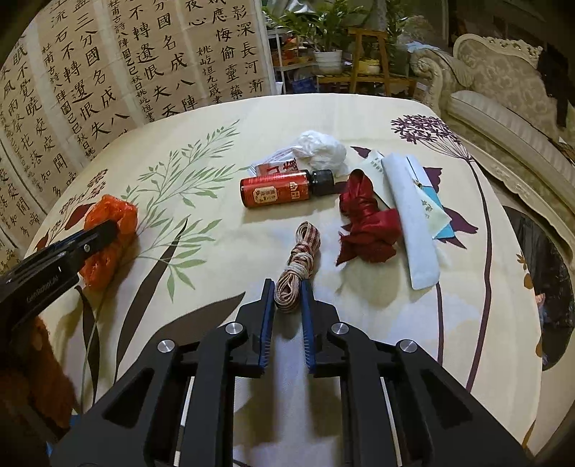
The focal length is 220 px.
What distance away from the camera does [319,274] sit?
0.441 feet

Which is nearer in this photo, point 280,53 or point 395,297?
point 395,297

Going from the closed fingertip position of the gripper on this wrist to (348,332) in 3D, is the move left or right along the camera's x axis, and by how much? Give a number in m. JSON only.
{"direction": "right", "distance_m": 0.022}

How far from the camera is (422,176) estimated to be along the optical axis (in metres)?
0.17

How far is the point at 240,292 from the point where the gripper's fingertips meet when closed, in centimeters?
3.1

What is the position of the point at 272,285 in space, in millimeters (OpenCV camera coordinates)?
(-8, 28, 113)

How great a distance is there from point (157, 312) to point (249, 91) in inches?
40.54

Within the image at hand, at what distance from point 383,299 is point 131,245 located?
0.700ft

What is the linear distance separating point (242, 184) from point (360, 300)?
11.7 centimetres

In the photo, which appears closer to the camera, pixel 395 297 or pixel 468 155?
pixel 395 297

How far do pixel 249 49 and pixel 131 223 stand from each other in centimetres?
97.7

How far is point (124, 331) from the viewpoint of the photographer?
119 millimetres

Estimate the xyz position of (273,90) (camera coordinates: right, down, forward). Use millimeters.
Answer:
(-73, -689, 921)

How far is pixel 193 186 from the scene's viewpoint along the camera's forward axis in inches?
8.35

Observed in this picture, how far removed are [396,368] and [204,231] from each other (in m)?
0.16

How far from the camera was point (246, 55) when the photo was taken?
2.414 feet

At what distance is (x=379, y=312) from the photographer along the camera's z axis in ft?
0.37

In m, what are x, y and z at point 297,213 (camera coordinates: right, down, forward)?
(0.007, -0.014, 0.168)

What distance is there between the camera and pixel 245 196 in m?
0.16

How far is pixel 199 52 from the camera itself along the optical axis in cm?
62.0

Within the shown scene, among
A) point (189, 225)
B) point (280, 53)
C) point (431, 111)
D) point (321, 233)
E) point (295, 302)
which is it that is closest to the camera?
point (295, 302)

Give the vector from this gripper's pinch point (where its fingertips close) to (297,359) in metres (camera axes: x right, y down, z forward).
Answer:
(0.004, 0.031, -0.025)

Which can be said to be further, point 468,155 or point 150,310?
point 468,155

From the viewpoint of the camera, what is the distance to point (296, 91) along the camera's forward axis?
3.960 ft

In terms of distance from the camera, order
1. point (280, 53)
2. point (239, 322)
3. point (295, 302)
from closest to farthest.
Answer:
point (239, 322) < point (295, 302) < point (280, 53)

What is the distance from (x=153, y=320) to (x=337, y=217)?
0.502 feet

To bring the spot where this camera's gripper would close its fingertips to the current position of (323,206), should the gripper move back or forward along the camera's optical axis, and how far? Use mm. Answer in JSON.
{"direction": "forward", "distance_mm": 40}
